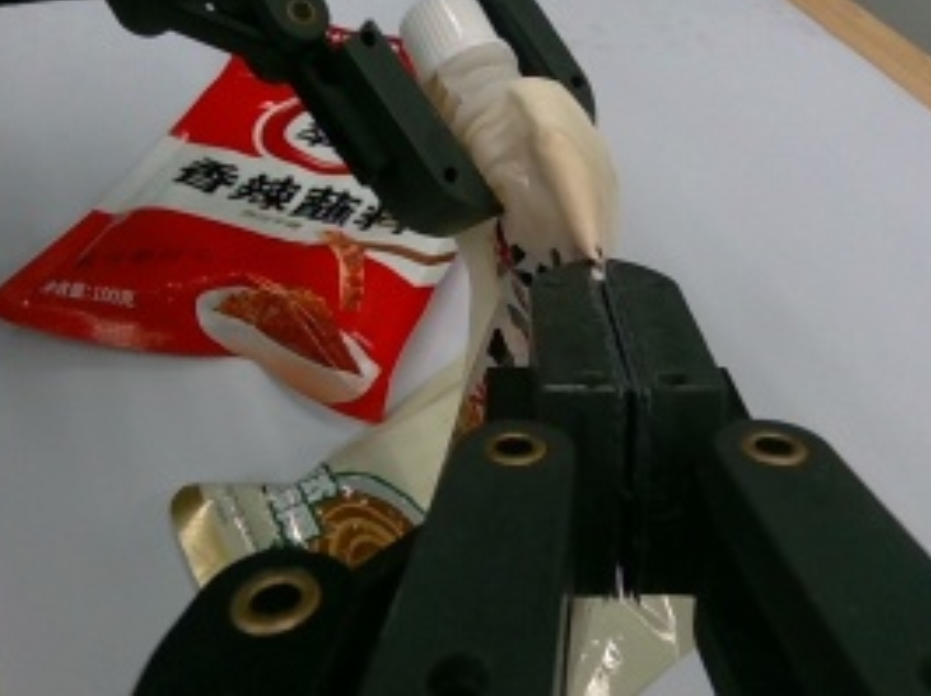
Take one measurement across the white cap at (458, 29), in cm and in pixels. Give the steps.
True span ≈ 1.6 cm
Opposite edges: (405, 40), (488, 23)
Span in pixels = √((488 - 405)² + (40 - 23)²) = 85 px
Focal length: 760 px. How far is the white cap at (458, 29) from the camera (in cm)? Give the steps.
Distance from the camera = focal length · true span / span in pixels = 760 · 1.6 / 85 = 14.3 cm
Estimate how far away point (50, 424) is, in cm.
25.8
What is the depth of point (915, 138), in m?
0.43
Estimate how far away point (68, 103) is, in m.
0.37
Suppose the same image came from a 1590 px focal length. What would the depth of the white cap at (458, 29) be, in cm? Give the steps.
Distance from the camera = focal length · true span / span in pixels = 1590 · 1.6 / 85 = 29.9 cm
